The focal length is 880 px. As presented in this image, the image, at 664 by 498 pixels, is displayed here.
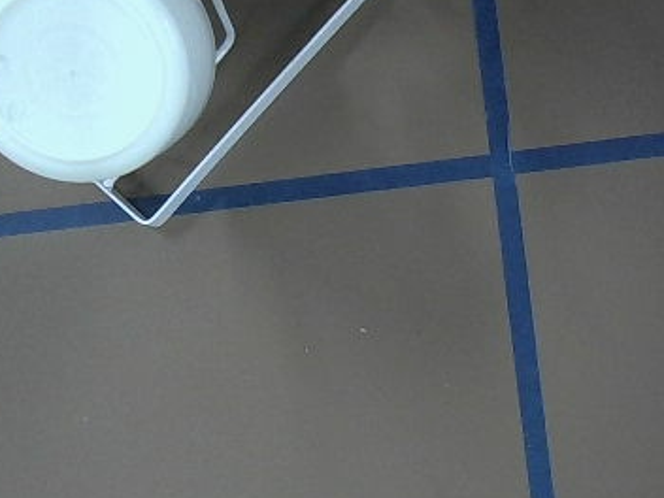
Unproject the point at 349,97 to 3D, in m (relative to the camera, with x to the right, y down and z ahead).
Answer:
(0.008, -0.065, 0.382)

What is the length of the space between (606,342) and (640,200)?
0.202ft

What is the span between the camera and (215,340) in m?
0.382

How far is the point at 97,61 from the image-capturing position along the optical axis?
22.6cm

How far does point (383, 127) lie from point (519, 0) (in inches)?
3.10

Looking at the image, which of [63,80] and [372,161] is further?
[372,161]

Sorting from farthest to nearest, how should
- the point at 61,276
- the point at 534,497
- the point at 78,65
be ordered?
the point at 61,276
the point at 534,497
the point at 78,65

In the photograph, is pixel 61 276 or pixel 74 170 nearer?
pixel 74 170

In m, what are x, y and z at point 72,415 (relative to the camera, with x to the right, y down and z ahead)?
(-0.113, 0.073, 0.386)

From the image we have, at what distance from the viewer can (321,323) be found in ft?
1.240

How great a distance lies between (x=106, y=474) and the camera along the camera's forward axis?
38.4 centimetres

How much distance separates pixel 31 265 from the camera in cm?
39.2

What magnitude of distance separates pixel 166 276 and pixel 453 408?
0.137 meters

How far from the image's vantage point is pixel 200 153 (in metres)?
0.386

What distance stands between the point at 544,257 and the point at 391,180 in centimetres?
7.3

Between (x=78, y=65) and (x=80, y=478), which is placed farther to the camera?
(x=80, y=478)

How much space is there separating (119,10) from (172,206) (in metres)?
0.168

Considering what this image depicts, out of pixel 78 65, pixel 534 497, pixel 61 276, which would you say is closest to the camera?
pixel 78 65

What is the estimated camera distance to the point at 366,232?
1.240 feet

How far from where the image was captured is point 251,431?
0.379 m

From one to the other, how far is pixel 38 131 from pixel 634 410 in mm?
262

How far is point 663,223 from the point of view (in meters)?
0.366

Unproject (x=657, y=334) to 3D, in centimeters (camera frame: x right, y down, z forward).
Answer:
(13.7, 3.6, 36.4)
